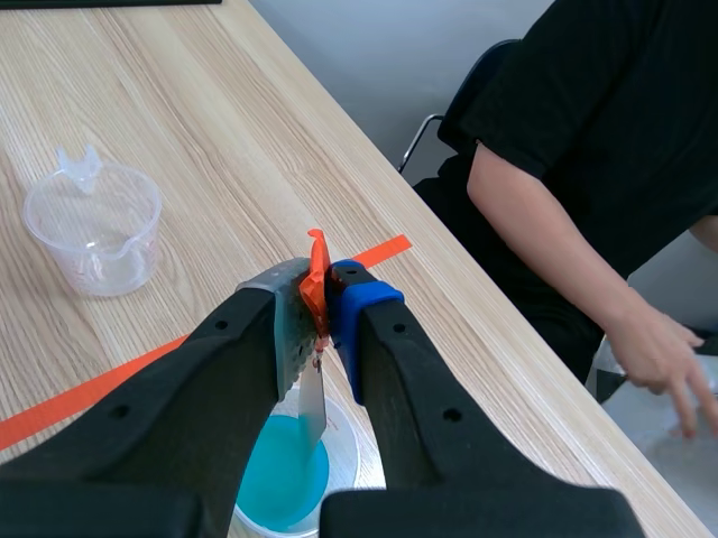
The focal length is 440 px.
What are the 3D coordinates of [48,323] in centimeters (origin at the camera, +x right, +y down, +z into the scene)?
(-26.6, 4.8, 36.4)

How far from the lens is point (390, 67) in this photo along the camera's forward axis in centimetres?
88.3

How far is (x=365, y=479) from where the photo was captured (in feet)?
1.235

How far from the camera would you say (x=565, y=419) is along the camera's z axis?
0.466m

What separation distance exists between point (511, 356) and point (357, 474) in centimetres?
23.2

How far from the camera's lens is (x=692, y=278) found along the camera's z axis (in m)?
1.323

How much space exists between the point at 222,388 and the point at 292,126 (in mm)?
546

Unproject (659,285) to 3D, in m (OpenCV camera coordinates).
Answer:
(0.922, 0.058, 1.362)

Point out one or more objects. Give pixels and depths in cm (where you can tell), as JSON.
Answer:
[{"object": "grey metal strip", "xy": [311, 397]}, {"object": "orange tag", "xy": [316, 275], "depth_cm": 11.7}]

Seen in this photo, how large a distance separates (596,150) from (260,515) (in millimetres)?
552

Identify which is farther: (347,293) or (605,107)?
(605,107)

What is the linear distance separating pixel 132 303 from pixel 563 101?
0.521 metres

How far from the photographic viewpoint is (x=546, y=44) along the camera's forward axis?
1.669ft

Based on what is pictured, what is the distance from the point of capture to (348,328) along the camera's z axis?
10.5 centimetres

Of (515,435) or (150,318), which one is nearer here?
(150,318)

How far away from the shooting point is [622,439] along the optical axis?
0.474 metres

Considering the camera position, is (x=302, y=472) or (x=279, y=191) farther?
(x=279, y=191)

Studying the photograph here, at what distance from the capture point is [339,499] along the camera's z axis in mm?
45
